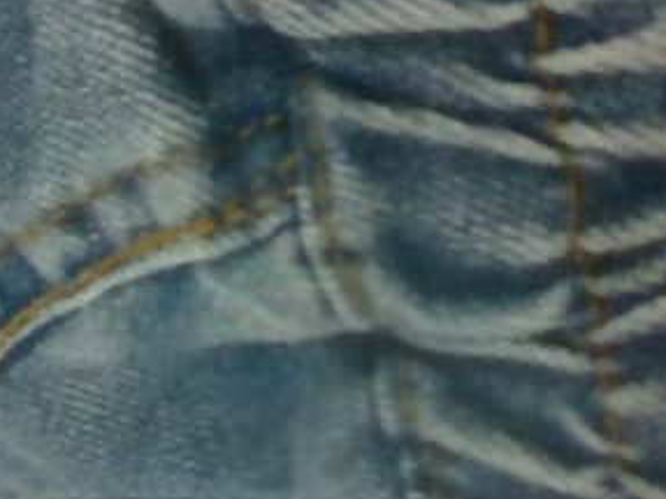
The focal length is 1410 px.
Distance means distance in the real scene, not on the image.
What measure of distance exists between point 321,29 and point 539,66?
1.8cm

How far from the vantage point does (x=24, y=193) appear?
0.133 m

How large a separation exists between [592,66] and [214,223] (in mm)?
36

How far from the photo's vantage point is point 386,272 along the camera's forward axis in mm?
115

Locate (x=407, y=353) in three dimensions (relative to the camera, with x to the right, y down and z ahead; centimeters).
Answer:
(0.6, 0.9, 12.0)

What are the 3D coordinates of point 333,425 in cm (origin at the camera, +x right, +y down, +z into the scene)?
(0.0, 1.6, 12.8)

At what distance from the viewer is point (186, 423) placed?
0.455 ft

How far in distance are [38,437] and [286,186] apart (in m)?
0.048

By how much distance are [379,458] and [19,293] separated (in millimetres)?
41

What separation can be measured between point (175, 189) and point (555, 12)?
0.124 feet

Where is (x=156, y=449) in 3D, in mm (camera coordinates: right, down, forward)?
(-18, 20, 142)

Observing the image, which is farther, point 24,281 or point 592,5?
point 24,281

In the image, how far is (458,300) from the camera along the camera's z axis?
4.44 inches

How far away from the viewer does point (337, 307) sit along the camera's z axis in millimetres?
119

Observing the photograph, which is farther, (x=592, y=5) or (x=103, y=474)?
(x=103, y=474)

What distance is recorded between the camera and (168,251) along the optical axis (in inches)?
4.95

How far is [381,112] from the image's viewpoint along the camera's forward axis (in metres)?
0.112

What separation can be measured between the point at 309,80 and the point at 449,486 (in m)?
0.036

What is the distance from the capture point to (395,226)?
11.3 centimetres

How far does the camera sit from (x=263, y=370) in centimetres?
13.2
